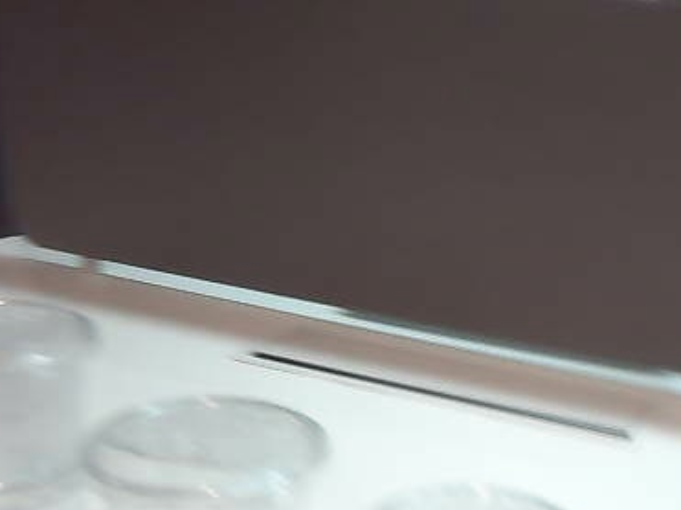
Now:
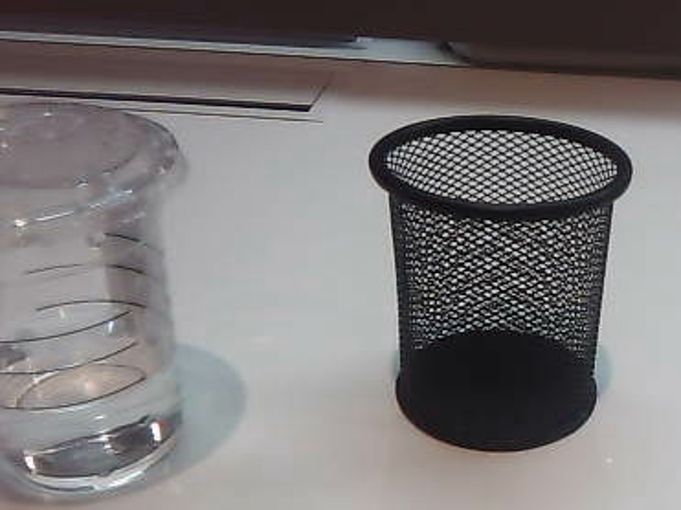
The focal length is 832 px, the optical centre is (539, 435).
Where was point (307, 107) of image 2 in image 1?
[626, 433]
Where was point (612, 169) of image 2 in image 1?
out of view
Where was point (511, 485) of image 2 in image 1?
out of view
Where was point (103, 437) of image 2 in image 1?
out of view
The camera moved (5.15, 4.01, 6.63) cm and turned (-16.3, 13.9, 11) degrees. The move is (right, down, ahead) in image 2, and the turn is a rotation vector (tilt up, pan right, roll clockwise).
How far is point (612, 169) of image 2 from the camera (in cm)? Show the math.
In image 1: out of view, so can't triangulate
Depth by eye: about 29.2 cm
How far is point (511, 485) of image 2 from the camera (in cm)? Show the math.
In image 1: out of view, so can't triangulate
Depth by eye: about 30.2 cm
